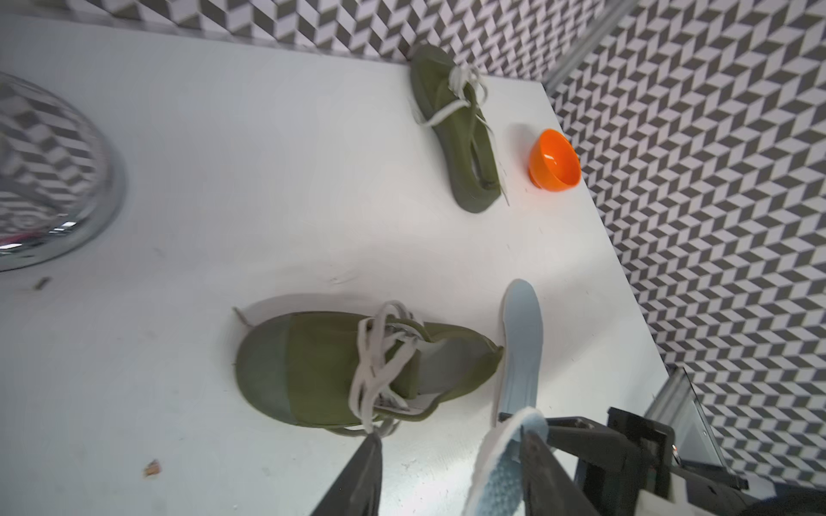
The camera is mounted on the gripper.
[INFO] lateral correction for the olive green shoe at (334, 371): Left
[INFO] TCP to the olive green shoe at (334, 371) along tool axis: 0.117 m
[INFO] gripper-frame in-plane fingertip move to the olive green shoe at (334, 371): 0.078 m to the left; 0.094 m down
